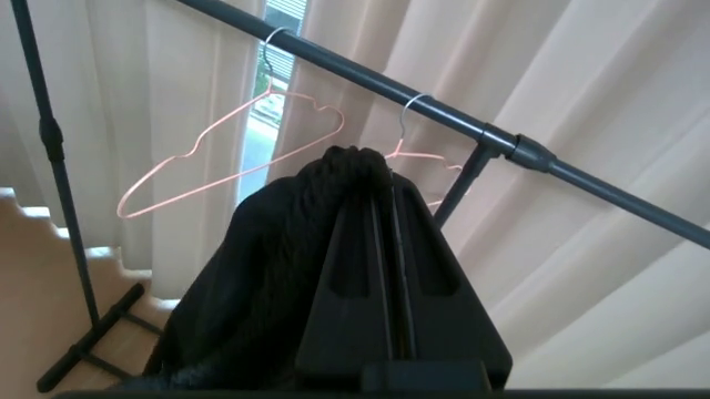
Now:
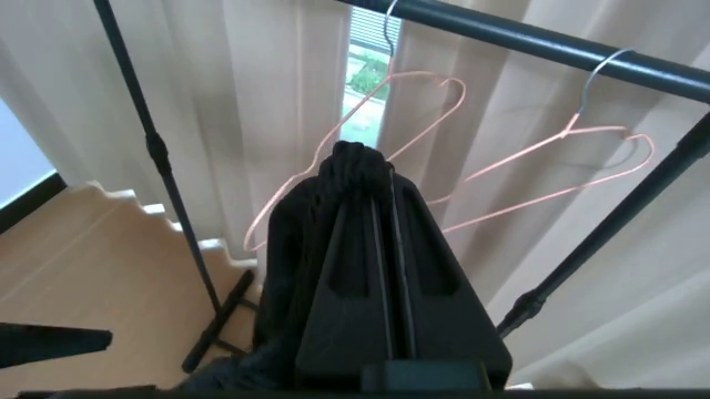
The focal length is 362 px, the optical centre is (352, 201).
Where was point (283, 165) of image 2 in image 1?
[188, 173]
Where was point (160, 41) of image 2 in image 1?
[77, 37]
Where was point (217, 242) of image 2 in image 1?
[110, 251]
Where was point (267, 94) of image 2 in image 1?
[179, 103]
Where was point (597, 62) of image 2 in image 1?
[407, 100]
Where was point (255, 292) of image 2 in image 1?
[146, 305]
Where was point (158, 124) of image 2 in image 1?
[60, 118]
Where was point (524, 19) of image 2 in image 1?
[387, 71]
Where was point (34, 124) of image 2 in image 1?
out of view
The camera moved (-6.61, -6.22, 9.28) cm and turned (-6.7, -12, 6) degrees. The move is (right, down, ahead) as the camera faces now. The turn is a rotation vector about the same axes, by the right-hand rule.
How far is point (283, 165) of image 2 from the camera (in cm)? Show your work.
Same point in image 1: (188, 173)
Lens distortion: small
Without the rotation = (188, 173) rotated by (6.7, 12, -6) degrees = (267, 146)
Shift in y = 146 - 165 = -19 px
Pixels from centre = 146 - 201 = -55 px
Depth = (focal length * move down - pixels from centre * move ahead) / shift = (362 * (-6.22) - (-55) * 9.28) / (-19) = (-2251.64 - (-510.4)) / (-19) = -1741.24 / (-19) = 91.6 cm
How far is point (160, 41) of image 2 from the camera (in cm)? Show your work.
Same point in image 1: (77, 37)
Lens distortion: small
Without the rotation = (77, 37) rotated by (6.7, 12, -6) degrees = (155, 33)
Shift in y = 33 - 41 = -8 px, too small to triangulate
Depth ~ 83.0 cm
